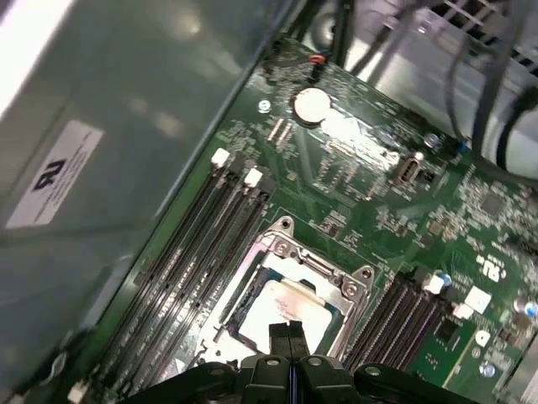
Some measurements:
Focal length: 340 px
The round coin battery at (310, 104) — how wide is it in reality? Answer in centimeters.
2.2 centimeters
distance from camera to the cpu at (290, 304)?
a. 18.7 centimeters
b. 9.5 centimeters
a
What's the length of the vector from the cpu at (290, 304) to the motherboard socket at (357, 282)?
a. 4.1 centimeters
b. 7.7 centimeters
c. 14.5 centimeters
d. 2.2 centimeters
a
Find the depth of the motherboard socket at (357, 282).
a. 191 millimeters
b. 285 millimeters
a
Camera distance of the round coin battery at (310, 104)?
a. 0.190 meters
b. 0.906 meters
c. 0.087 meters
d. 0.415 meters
a
